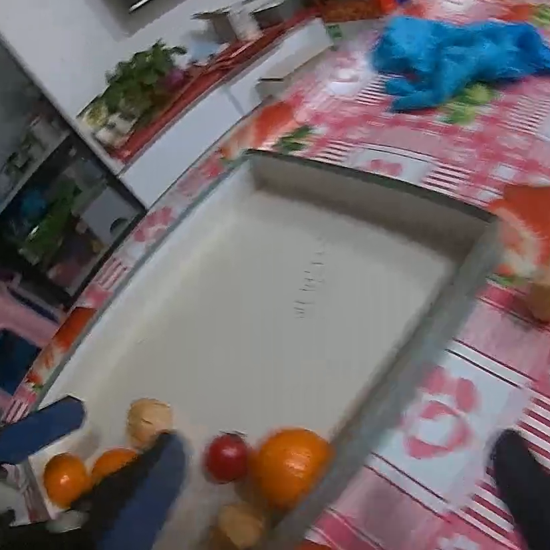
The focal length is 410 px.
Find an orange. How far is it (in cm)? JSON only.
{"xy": [289, 459], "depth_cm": 15.6}
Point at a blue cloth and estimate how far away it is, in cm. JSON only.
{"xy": [437, 58], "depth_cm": 30.6}
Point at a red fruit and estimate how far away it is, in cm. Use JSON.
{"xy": [227, 453], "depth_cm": 18.2}
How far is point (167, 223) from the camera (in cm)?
30.2
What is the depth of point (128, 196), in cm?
132.5
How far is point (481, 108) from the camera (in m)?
0.285
